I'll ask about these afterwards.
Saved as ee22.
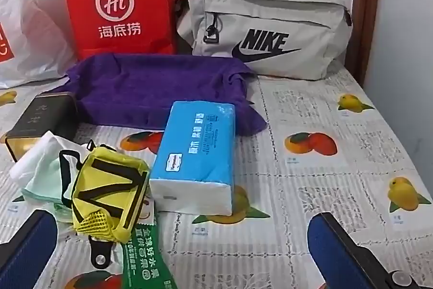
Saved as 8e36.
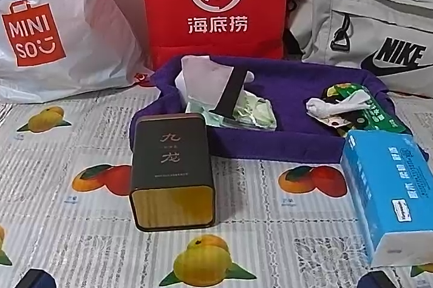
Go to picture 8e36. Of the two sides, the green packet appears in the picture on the right.
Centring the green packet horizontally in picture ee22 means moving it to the right.
